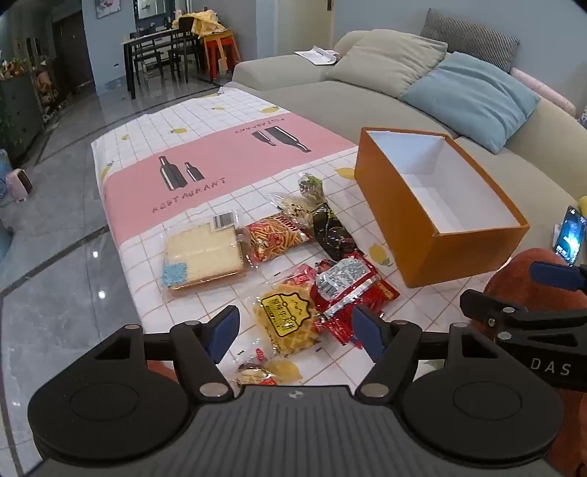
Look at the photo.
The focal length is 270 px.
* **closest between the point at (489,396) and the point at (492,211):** the point at (489,396)
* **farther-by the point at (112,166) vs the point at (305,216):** 21 cm
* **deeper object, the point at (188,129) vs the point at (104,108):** the point at (104,108)
